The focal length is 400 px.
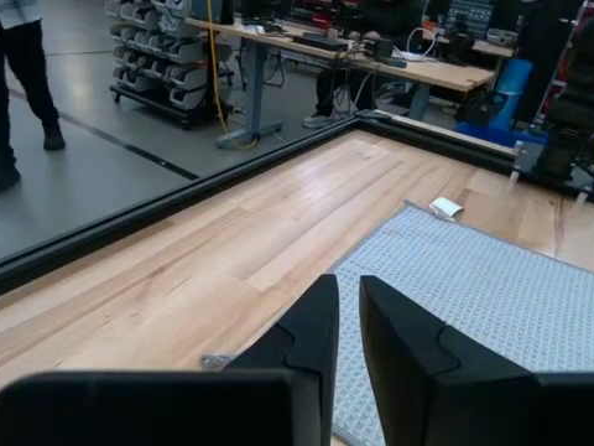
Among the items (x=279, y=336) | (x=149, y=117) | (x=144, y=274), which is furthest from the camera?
(x=149, y=117)

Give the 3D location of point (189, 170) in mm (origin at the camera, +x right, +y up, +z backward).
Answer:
(-629, 309, -2388)

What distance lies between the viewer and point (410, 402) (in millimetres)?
66

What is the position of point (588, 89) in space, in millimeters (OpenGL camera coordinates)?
(427, 195, -566)

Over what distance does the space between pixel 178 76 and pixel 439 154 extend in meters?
2.488

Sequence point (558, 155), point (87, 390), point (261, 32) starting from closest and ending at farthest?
point (87, 390) < point (558, 155) < point (261, 32)

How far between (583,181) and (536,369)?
1.535ft

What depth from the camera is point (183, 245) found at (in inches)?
16.01

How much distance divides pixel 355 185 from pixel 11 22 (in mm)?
1989

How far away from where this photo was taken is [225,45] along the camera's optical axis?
118.31 inches

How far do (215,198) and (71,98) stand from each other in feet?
10.714

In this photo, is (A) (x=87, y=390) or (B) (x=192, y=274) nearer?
(A) (x=87, y=390)

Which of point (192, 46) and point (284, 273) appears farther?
point (192, 46)

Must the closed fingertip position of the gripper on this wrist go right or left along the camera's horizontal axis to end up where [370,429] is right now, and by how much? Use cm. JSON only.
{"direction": "right", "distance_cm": 3.3}

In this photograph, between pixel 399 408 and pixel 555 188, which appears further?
pixel 555 188

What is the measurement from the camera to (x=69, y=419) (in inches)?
1.43

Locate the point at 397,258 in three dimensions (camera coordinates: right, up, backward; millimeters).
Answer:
(109, -38, -428)

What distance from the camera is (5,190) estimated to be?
2.039 metres

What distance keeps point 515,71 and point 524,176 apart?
2803 mm

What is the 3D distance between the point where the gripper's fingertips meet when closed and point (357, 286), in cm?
27.7

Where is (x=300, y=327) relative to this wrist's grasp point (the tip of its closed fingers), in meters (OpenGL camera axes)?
(-0.014, 0.001, 0.035)

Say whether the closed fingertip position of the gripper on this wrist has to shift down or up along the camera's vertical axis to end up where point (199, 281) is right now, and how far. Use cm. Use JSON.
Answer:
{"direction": "down", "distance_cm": 3.3}

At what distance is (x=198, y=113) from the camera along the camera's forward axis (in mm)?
2957

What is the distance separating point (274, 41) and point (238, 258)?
1882 millimetres

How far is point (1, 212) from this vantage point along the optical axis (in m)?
1.874

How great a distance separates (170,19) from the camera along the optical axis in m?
2.620

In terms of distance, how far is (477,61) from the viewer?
2857 millimetres
